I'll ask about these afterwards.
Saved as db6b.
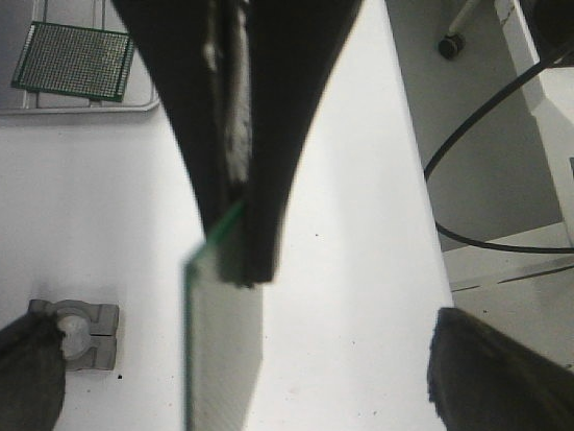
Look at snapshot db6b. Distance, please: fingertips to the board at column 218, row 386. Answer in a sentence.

The straight-line distance between the gripper tips and the board at column 218, row 386 is 1 cm.

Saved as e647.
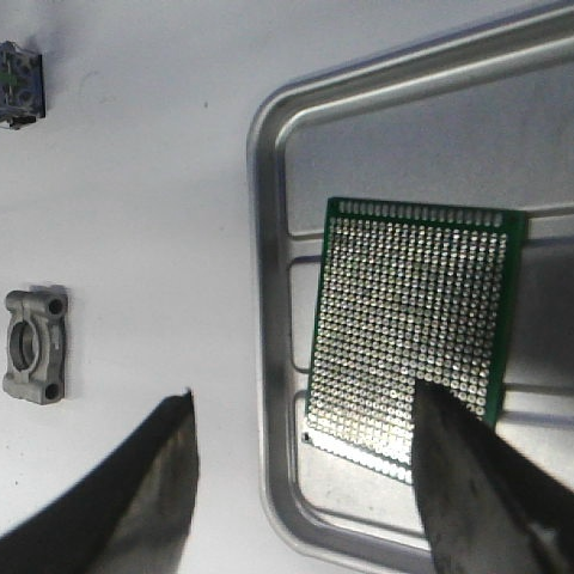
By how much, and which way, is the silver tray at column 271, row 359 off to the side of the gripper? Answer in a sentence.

Lining my fingers up with the silver tray at column 271, row 359 takes a sideways move of 1 cm to the left.

